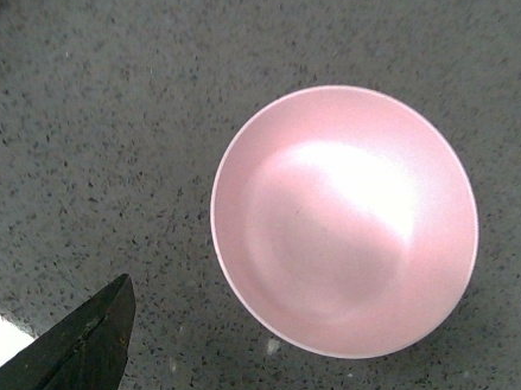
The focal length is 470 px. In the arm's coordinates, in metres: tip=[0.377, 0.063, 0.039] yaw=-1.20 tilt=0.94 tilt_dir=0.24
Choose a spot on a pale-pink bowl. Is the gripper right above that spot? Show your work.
Pale-pink bowl: pixel (343, 208)
Going straight down, the gripper lands at: (245, 339)
Offset right in the image ≈ 0.049 m
Offset up in the image ≈ 0.067 m
Image right, in the arm's axes = (cos(yaw), sin(yaw)) = (cos(-1.20), sin(-1.20)) = (0.362, -0.932)
Image up, in the arm's axes = (-sin(yaw), cos(yaw)) = (0.932, 0.362)
Move = offset right × image right + offset up × image up = 0.049 × (0.362, -0.932) + 0.067 × (0.932, 0.362) = (0.080, -0.021) m
Goal = tip + move = (0.377, 0.063) + (0.080, -0.021) = (0.457, 0.042) m
Distance to move = √(0.080² + (-0.021)²) = 0.083 m
Lined up (within 0.02 m)? 0.083 ≥ 0.02, so no
